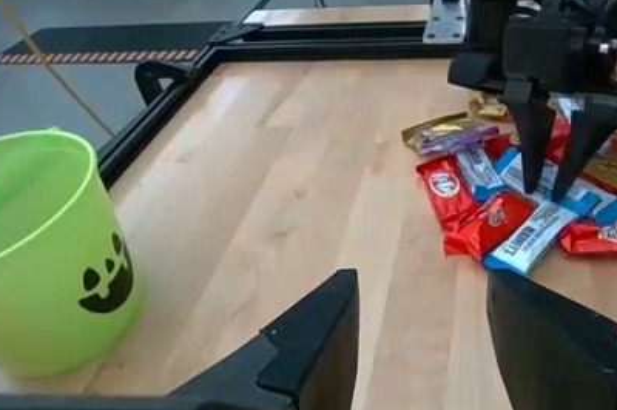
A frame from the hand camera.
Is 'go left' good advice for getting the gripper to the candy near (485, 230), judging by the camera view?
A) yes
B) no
B

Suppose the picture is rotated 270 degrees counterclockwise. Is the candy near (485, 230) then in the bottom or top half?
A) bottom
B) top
A

